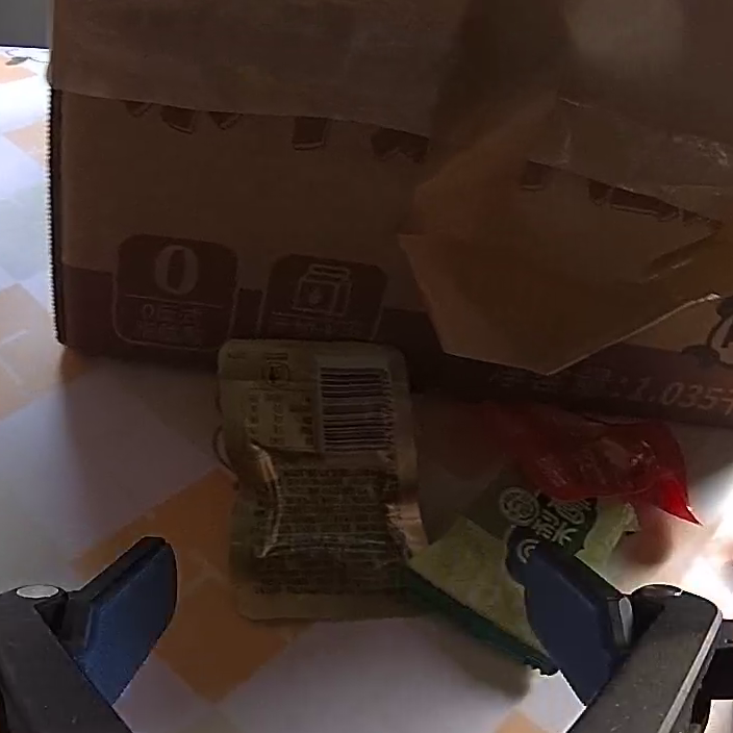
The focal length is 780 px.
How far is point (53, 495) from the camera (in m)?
0.21
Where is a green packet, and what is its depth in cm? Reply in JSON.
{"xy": [460, 574], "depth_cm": 20.3}
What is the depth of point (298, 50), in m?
0.18
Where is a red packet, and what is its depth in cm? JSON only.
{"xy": [571, 456], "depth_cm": 22.9}
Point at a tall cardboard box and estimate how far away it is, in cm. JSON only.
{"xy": [496, 24], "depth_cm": 17.3}
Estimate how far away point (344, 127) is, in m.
0.19
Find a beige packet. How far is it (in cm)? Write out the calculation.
Position in the image: (316, 419)
Edges: (239, 482), (414, 472)
Span in pixels = sqrt((414 - 239)**2 + (482 - 472)**2) = 175 px
True span ~ 5.2 cm
Distance = focal length * true span / span in pixels = 780 * 5.2 / 175 = 23.2 cm
